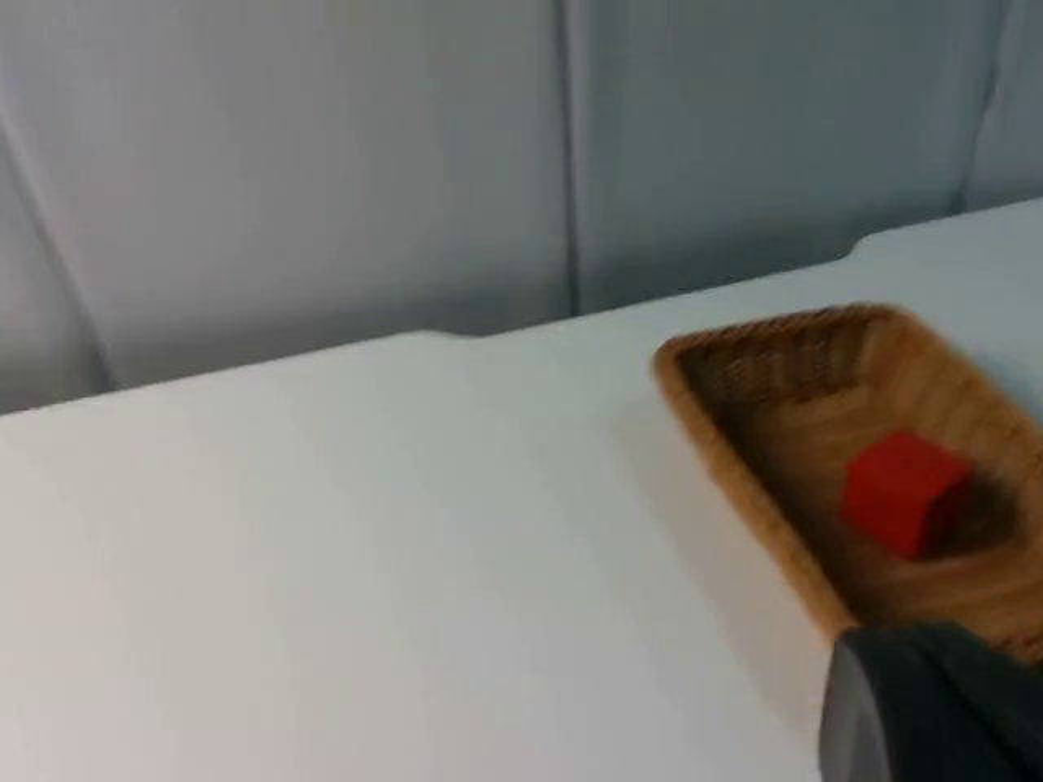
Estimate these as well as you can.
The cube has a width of 6.9cm.
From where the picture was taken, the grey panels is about 77.4cm away.
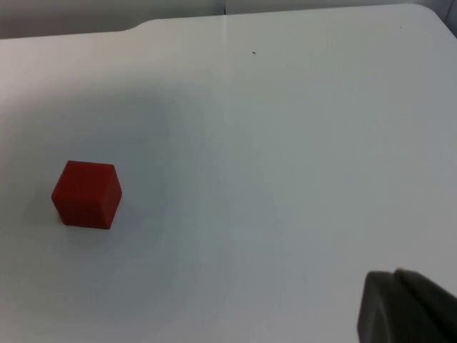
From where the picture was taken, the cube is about 42.1cm away.
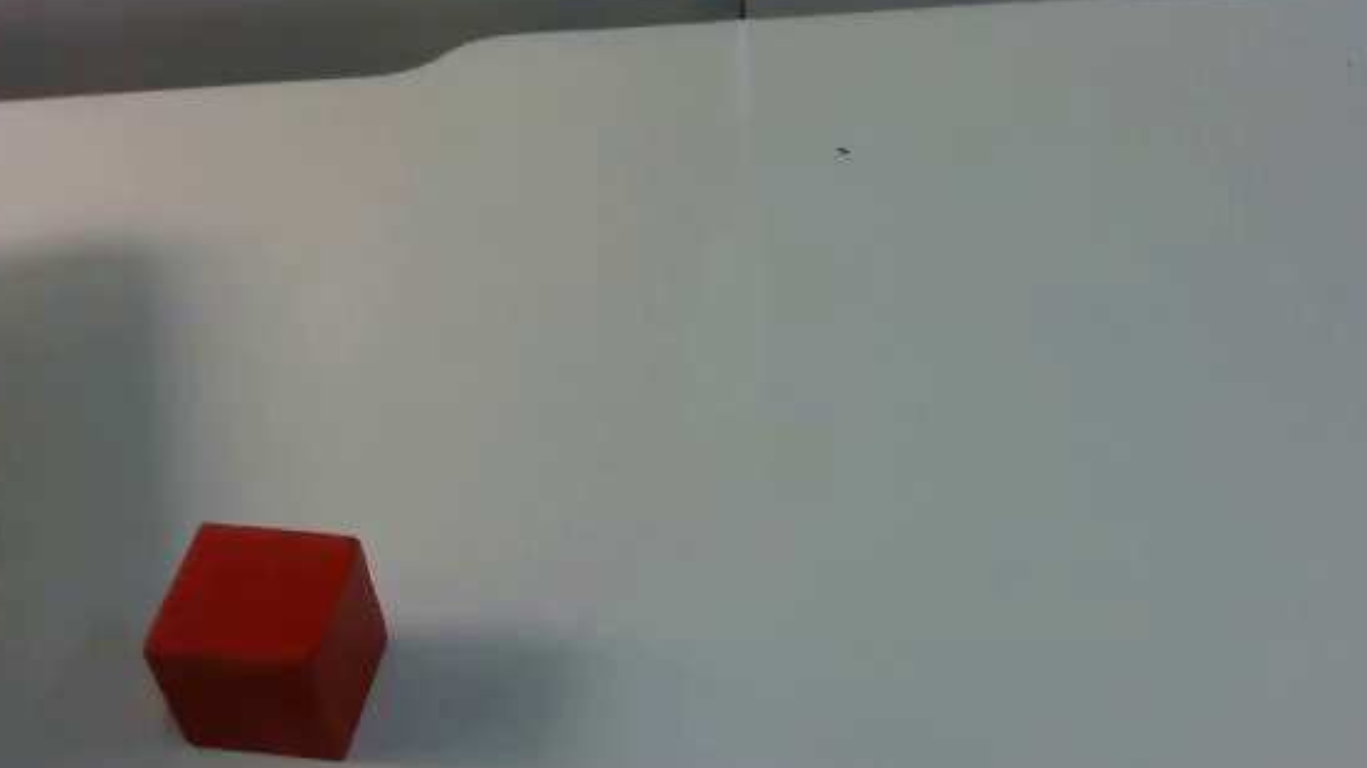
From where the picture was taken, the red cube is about 42.0cm away.
